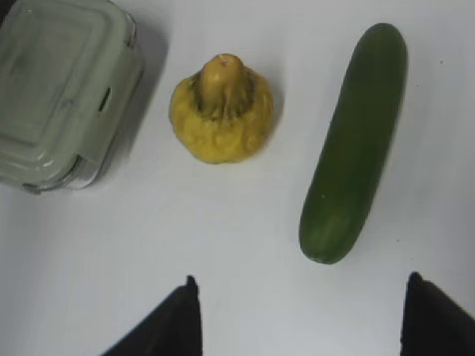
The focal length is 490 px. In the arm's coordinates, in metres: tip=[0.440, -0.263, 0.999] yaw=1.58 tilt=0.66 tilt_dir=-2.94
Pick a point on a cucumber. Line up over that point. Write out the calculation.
Cucumber: at (346, 178)
Where the gripper would land: (342, 320)
Gap right in the picture ≈ 0.007 m
Gap up in the picture ≈ 0.090 m
Picture right, in the arm's axes = (cos(yaw), sin(yaw)) = (cos(1.58), sin(1.58)) = (-0.009, 1.000)
Picture up, in the arm's axes = (-sin(yaw), cos(yaw)) = (-1.000, -0.009)
Move = gap right × picture right + gap up × picture up = 0.007 × (-0.009, 1.000) + 0.090 × (-1.000, -0.009) = (-0.090, 0.006) m
New position = tip + move = (0.440, -0.263) + (-0.090, 0.006) = (0.350, -0.257) m
Length of the move = √((-0.090)² + 0.006²) = 0.090 m
Lined up already (within 0.02 m)? 0.090 ≥ 0.02, so no
